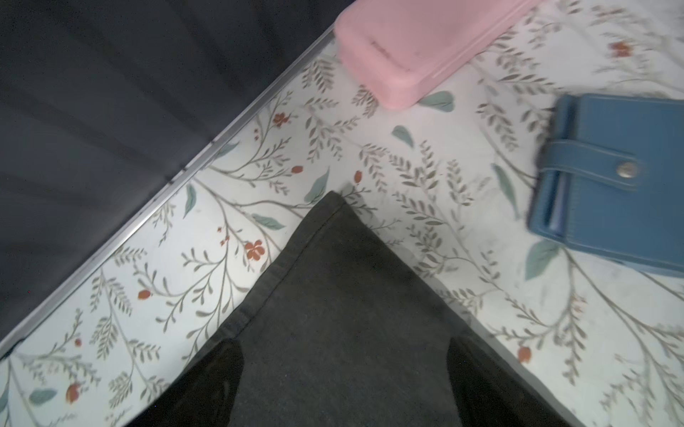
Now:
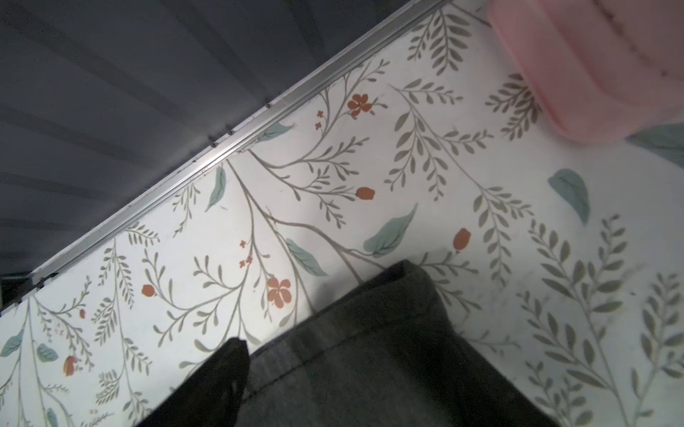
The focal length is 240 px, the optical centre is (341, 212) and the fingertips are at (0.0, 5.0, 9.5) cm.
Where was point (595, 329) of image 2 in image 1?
[431, 197]
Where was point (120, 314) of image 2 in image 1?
[120, 324]
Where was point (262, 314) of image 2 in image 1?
[246, 269]
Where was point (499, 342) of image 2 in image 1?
[391, 223]
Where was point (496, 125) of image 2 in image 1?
[359, 112]
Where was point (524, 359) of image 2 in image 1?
[405, 226]
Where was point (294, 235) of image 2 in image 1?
[257, 210]
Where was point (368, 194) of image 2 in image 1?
[299, 169]
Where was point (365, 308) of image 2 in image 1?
[309, 223]
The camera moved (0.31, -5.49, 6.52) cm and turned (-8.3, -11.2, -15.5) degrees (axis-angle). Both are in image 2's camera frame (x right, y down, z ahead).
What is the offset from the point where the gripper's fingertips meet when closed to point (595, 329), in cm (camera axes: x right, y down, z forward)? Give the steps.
Match in image 1: (431, 197)
Lens distortion: small
Without the rotation = (431, 197) rotated by (8.3, 11.2, 15.5) degrees = (497, 193)
Shift in y = 193 - 329 = -136 px
Pixels from centre = 193 - 212 = -19 px
Depth = (focal length · move down - pixels from centre · move ahead) / shift = (240 · (-5.49) - (-19) · 6.52) / (-136) = (-1317.6 - (-123.88)) / (-136) = -1193.72 / (-136) = 8.8 cm
Right of the camera ≈ 9.4 cm
Down from the camera ≈ 4.0 cm
Offset = (right, down, depth) - fingertips = (9.4, 4.0, 8.8) - (0.0, 5.0, 9.5) = (9.4, -1.0, -0.7) cm
Between the fingers? no
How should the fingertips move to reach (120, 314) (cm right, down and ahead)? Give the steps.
Match in image 1: (120, 324)
Lens distortion: small
Without the rotation = (120, 324) rotated by (8.3, 11.2, 15.5) degrees = (187, 226)
Shift in y = 226 - 314 = -88 px
Pixels from centre = 226 - 212 = 14 px
Depth = (focal length · move down - pixels from centre · move ahead) / shift = (240 · (-5.49) - 14 · 6.52) / (-88) = (-1317.6 - 91.28) / (-88) = -1408.88 / (-88) = 16.0 cm
Right of the camera ≈ -14.8 cm
Down from the camera ≈ 6.4 cm
Offset = (right, down, depth) - fingertips = (-14.8, 6.4, 16.0) - (0.0, 5.0, 9.5) = (-14.8, 1.4, 6.5) cm
Between the fingers? no
